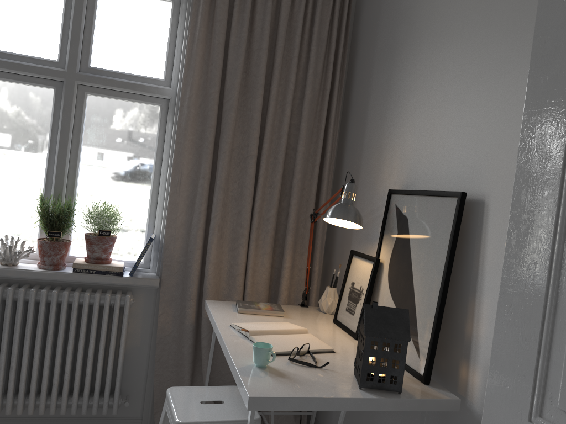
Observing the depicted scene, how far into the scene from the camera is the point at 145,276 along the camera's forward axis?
249cm

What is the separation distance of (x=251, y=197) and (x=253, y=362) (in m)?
1.11

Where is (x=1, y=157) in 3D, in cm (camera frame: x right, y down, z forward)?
(-140, -26, 244)

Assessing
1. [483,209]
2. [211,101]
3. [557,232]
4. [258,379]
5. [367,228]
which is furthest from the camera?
[211,101]

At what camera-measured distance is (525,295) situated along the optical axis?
1104 millimetres

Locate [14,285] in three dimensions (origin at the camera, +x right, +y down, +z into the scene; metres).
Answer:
(-1.27, 0.36, 2.31)

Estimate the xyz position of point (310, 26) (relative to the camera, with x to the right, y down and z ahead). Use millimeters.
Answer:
(145, -976, 2604)

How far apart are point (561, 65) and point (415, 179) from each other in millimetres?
855

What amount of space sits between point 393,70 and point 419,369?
51.0 inches

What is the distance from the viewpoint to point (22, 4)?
2.42 metres

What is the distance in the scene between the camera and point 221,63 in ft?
8.02

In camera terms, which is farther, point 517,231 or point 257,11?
point 257,11

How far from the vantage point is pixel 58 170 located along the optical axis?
96.9 inches

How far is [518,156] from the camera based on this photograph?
3.80 feet

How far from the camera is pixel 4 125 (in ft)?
7.98

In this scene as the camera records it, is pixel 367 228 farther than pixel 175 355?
No

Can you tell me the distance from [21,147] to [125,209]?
1.92 ft

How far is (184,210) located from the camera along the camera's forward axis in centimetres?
248

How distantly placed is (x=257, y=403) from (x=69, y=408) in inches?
64.4

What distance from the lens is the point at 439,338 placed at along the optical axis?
1.64m

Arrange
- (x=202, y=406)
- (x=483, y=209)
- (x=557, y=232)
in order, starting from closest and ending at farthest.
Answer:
1. (x=557, y=232)
2. (x=483, y=209)
3. (x=202, y=406)

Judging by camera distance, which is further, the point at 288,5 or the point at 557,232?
the point at 288,5

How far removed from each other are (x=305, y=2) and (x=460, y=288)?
1.76m
